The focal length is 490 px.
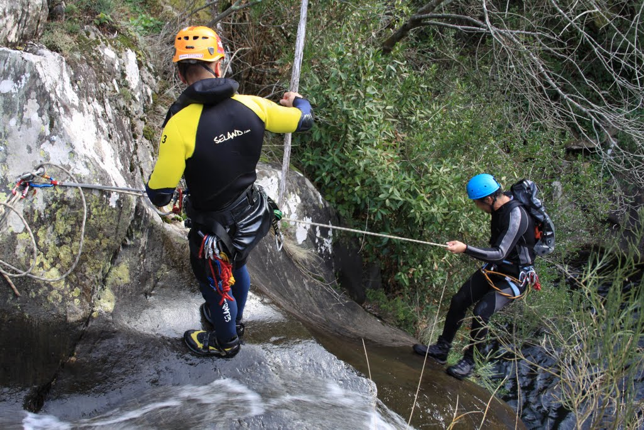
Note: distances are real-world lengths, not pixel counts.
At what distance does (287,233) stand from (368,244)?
1.59m

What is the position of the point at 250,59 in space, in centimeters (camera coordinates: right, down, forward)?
(-106, -230, 722)

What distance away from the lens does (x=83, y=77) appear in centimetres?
397

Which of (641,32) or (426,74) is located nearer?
(426,74)

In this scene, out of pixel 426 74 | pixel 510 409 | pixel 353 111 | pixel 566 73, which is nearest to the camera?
pixel 510 409

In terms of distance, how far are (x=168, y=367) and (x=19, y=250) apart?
1.27 meters

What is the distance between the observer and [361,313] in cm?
629

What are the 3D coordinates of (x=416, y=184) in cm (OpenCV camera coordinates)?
(121, -40, 627)

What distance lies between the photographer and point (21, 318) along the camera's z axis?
3.18 meters

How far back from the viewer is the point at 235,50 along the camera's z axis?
23.5 ft

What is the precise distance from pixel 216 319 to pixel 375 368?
4.74ft

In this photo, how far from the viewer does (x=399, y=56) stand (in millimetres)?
7379

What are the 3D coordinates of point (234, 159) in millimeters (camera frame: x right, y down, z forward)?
(-506, -319, 2812)

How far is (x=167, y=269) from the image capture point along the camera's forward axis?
3.97 meters

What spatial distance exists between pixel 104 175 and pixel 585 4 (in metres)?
7.39

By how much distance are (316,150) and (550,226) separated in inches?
123

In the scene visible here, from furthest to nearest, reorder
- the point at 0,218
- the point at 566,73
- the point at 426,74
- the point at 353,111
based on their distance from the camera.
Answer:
the point at 566,73 → the point at 426,74 → the point at 353,111 → the point at 0,218

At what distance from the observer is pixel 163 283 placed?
3.89 meters

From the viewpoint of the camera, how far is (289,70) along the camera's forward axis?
6.77 meters

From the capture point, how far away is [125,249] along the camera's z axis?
3807 mm

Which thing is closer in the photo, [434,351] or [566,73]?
[434,351]

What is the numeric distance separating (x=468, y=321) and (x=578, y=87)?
6805 millimetres

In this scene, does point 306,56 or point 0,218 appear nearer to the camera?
point 0,218
